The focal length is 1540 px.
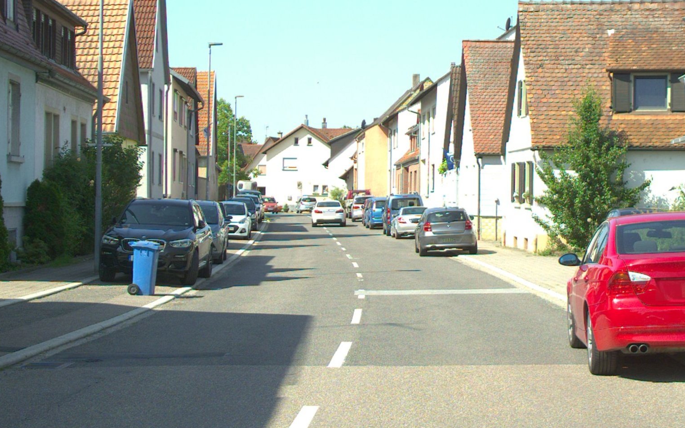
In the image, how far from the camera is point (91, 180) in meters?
38.7

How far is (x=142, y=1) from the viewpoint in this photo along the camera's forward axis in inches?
2078

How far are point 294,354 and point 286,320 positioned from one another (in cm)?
552

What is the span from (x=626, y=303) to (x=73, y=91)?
28.8 meters

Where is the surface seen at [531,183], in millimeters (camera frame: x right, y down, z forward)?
(6145, -979, 50019)

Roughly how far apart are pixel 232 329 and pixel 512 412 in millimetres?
8881

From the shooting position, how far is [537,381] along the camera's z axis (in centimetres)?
1391

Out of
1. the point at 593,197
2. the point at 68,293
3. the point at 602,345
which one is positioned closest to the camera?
the point at 602,345

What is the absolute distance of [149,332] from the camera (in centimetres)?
1955

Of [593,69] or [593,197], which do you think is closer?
[593,197]

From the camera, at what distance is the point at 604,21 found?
157 feet

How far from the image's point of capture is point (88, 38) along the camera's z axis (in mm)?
44201

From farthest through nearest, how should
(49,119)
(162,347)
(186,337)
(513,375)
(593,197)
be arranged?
(593,197), (49,119), (186,337), (162,347), (513,375)

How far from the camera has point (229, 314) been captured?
75.6ft

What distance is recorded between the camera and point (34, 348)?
16.6 metres

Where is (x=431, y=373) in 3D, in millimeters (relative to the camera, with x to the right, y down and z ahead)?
(844, 1500, 14546)

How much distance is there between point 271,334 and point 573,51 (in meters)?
29.8

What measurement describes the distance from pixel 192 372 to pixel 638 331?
4.30 metres

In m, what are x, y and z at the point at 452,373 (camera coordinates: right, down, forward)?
(1.04, 1.50, 14.48)

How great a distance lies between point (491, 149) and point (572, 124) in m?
13.2

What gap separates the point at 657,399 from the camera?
12.5 meters

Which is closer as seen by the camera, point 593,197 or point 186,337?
point 186,337

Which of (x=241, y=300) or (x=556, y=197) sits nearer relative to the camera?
(x=241, y=300)
